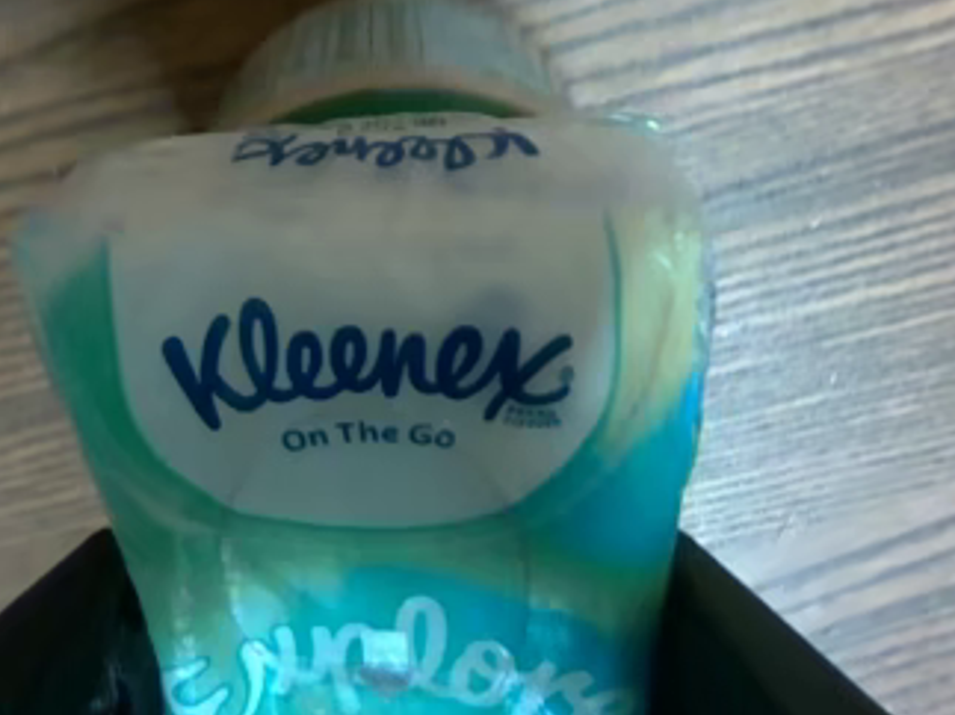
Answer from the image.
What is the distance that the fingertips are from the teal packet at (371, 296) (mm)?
Roughly 41 millimeters.
